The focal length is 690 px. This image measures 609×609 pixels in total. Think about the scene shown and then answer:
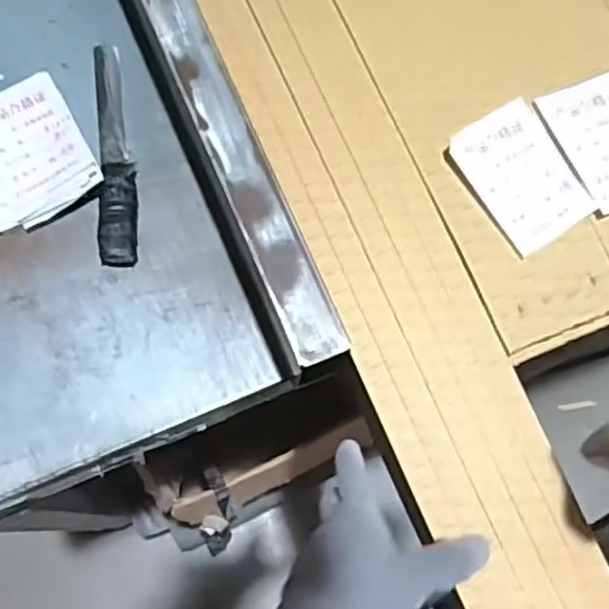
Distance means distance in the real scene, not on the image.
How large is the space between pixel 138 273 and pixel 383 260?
19.5 centimetres

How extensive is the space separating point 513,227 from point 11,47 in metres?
0.45

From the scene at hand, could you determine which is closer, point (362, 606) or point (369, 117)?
point (362, 606)

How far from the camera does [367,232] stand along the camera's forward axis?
0.52 meters

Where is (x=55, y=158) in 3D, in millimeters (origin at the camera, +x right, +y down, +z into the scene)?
(-204, -118, 567)

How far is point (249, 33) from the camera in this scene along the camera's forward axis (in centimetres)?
56.0

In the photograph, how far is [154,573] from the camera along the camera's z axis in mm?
1284

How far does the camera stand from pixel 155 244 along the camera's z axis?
56.0 cm

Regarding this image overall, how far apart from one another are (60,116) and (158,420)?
26.9 centimetres

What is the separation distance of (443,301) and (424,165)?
105 mm

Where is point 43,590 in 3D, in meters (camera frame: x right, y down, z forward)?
(-0.498, 0.544, 1.214)

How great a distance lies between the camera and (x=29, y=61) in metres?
0.62

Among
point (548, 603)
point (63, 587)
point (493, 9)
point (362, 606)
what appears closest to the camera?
point (362, 606)

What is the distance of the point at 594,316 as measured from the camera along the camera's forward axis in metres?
0.51

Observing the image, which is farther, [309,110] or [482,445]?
[309,110]

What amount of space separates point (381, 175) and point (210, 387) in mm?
205

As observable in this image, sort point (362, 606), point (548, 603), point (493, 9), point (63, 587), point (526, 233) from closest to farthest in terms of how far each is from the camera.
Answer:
point (362, 606)
point (548, 603)
point (526, 233)
point (493, 9)
point (63, 587)

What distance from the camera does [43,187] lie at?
0.56 metres

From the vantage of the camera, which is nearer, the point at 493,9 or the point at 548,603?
the point at 548,603

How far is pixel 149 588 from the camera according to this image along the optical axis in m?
1.27

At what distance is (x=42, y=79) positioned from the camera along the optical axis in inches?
23.40

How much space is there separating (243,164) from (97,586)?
1.02 meters

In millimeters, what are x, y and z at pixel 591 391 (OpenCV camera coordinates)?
(576, 182, 1428)
